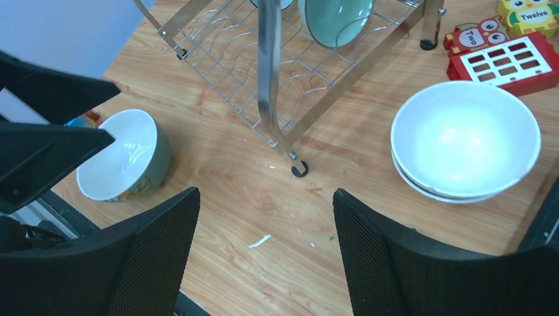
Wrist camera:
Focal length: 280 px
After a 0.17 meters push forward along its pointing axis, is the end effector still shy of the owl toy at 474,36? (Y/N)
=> Y
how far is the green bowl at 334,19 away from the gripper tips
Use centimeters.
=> 35.3 centimeters
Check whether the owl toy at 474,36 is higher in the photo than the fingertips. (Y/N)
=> Y
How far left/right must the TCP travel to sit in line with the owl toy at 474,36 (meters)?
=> right: 0.266 meters
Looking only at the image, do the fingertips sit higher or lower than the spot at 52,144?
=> lower
